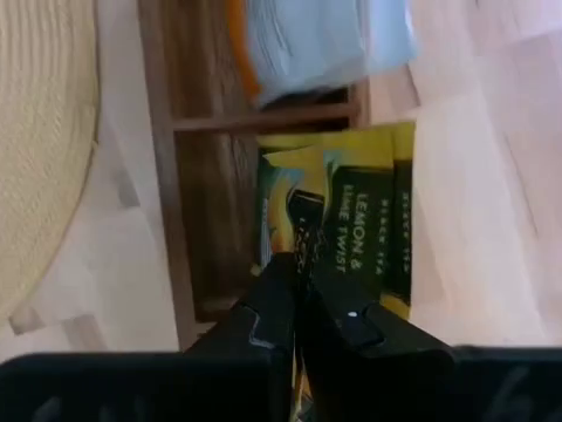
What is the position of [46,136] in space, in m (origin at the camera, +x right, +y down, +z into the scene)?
(-0.113, -0.036, 0.177)

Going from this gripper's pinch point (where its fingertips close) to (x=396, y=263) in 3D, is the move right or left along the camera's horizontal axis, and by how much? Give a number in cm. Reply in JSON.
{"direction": "right", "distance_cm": 3.0}

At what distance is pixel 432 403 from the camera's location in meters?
0.041

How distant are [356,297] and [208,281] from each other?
125 millimetres

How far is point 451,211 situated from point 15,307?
8.89 inches

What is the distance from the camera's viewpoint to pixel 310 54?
111 mm

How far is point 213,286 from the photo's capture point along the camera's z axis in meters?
0.192

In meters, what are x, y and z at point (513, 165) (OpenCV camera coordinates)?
(0.114, -0.022, 0.190)

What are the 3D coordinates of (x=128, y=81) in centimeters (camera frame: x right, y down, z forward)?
(-7.3, -6.1, 17.7)

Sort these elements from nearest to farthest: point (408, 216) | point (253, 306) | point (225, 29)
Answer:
point (253, 306) < point (408, 216) < point (225, 29)

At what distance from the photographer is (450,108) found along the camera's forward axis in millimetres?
185

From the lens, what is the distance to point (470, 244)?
195mm

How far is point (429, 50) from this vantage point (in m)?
0.181

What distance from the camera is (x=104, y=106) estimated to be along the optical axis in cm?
17.8

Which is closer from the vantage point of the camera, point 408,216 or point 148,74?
point 408,216

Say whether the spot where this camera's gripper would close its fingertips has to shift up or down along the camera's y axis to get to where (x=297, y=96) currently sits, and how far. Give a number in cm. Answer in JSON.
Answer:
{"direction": "up", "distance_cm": 5.9}

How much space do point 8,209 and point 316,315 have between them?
0.572ft

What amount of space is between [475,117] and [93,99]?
18.4cm

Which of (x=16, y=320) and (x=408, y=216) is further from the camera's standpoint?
(x=16, y=320)

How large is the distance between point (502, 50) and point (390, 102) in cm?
5.8

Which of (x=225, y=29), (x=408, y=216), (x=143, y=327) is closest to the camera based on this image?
(x=408, y=216)

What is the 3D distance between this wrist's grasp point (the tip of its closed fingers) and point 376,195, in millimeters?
36

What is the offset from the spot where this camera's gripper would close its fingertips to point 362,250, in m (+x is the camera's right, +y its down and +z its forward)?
(0.021, -0.005, 0.016)

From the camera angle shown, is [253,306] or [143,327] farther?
[143,327]

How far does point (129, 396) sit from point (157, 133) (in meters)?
0.163

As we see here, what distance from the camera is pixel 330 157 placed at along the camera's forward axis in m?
0.136

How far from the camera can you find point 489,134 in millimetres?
188
